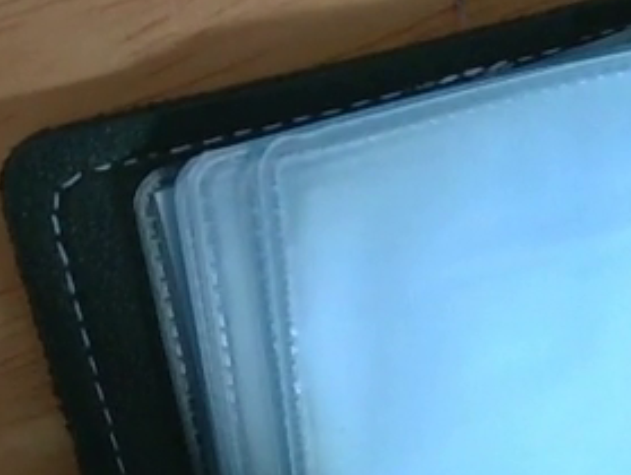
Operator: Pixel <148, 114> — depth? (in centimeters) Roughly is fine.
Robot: Close to 8cm.
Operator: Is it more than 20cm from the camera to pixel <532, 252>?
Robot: no
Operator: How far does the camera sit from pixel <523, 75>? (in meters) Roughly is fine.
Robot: 0.09m or so.
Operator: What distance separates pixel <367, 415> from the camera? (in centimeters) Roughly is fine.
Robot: I'd say 9cm.
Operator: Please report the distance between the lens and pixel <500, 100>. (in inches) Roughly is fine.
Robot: 3in from the camera.
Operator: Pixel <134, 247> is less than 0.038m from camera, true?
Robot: no
